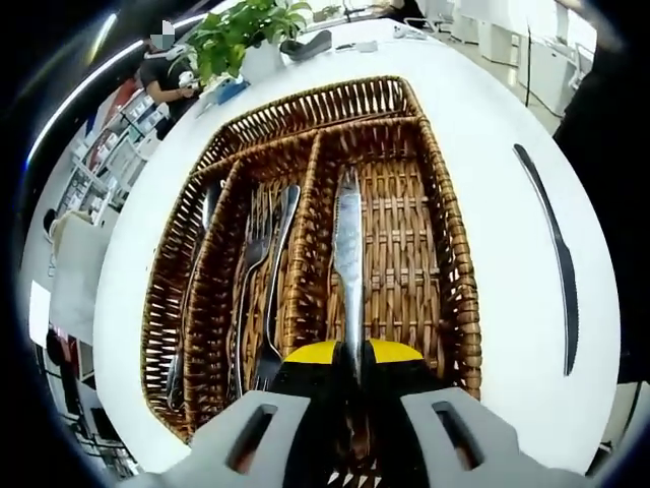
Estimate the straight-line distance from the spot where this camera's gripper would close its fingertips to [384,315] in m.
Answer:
0.029

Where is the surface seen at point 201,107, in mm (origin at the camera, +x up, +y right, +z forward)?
(541, -542, 537)

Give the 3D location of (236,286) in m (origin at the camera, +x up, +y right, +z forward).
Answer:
(-0.030, -0.092, 0.163)

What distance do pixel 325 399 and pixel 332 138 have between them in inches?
6.71

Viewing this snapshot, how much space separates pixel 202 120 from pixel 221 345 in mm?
667

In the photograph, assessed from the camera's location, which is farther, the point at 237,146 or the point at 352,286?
the point at 237,146

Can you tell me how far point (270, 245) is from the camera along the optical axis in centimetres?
17.0

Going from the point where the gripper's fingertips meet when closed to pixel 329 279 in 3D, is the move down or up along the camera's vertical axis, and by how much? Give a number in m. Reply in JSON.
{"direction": "up", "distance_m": 0.031}

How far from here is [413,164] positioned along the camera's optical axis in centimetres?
16.8

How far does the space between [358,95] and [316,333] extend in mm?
241

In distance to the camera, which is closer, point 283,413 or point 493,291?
point 283,413

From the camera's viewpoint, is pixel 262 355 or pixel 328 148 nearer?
pixel 262 355

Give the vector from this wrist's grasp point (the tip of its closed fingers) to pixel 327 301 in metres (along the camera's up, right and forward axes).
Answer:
(0.017, -0.009, 0.016)

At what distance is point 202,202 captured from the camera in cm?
20.6

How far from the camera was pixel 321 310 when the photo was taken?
13.1 cm

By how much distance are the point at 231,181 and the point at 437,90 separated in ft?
0.960

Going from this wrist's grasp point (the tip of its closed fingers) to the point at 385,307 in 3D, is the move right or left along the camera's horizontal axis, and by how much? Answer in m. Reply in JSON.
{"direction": "right", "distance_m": 0.028}

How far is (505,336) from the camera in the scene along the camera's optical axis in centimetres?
10.2

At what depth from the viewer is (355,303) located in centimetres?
12.7

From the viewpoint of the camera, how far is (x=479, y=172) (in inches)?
6.10

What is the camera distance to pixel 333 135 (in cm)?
15.4

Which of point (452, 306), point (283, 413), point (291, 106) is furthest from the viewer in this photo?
point (291, 106)

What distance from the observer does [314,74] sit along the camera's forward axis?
1.141 ft

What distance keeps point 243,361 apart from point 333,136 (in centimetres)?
19.0

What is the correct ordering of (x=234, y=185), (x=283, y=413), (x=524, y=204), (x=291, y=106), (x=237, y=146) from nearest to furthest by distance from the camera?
(x=283, y=413)
(x=524, y=204)
(x=234, y=185)
(x=291, y=106)
(x=237, y=146)

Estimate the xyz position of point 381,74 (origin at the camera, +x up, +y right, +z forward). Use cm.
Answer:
(30.6, 6.4, 27.8)

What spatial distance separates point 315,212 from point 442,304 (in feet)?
0.323
